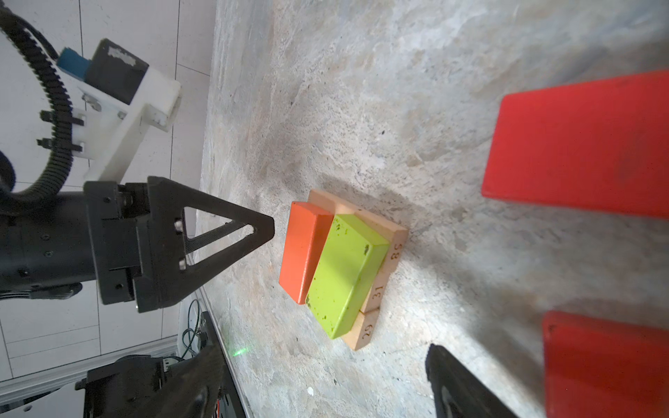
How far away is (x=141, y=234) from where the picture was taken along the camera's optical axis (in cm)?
13.2

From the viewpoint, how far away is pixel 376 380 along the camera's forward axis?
0.478 ft

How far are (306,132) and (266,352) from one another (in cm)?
21.8

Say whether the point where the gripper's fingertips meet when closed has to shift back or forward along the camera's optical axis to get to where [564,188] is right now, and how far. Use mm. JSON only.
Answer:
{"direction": "back", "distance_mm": 30}

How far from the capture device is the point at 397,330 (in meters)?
0.13

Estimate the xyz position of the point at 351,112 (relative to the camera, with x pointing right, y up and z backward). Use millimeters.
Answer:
(19, 72, -159)

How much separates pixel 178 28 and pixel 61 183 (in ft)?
1.38

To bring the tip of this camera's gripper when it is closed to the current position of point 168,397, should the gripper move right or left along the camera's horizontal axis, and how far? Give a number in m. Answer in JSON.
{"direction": "left", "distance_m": 0.043}

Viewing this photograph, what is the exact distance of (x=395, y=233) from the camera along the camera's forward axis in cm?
12.0

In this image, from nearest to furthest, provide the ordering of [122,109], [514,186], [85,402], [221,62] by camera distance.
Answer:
[514,186] → [122,109] → [85,402] → [221,62]

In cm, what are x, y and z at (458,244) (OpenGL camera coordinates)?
(6.3, -0.8, -10.9)

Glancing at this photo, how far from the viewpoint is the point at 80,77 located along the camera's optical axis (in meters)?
0.15

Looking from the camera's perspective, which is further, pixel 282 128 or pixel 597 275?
pixel 282 128

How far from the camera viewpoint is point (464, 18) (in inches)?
4.16

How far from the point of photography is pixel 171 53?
16.78 inches

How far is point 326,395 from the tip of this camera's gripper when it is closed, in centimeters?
11.4

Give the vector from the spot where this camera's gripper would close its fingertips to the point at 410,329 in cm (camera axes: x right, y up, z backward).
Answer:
(4.9, -0.3, -3.4)

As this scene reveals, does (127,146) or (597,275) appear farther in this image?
(127,146)

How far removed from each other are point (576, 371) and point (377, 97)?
14.1 cm

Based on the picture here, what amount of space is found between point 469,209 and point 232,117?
0.33 metres

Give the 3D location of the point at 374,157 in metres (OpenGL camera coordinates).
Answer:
(0.032, 0.039, -0.145)

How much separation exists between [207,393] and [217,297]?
1.128 feet

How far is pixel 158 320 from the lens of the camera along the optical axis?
62.0cm

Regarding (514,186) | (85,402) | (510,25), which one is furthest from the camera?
(85,402)

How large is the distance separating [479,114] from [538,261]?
61 millimetres

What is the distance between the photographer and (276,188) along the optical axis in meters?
0.24

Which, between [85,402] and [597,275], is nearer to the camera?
[597,275]
